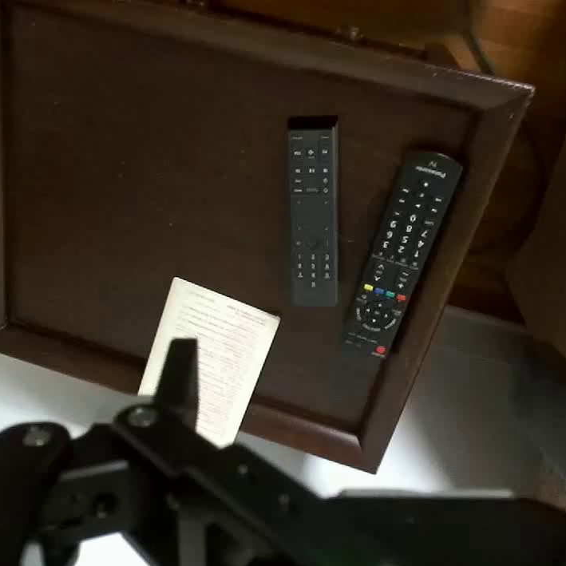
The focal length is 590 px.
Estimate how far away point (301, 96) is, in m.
0.52
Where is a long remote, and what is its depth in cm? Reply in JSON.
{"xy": [401, 254], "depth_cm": 53.6}
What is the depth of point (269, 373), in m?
0.67
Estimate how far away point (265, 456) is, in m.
0.79
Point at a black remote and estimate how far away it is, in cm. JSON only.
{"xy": [315, 216], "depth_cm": 54.6}
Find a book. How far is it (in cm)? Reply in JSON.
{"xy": [235, 352], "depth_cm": 64.3}
